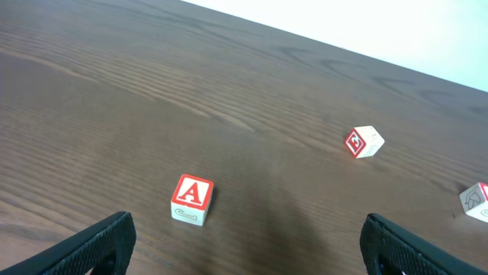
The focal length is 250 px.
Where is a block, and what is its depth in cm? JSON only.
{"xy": [192, 195], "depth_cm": 21.2}
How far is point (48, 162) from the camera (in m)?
0.240
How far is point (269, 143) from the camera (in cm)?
31.4
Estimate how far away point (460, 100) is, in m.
0.498
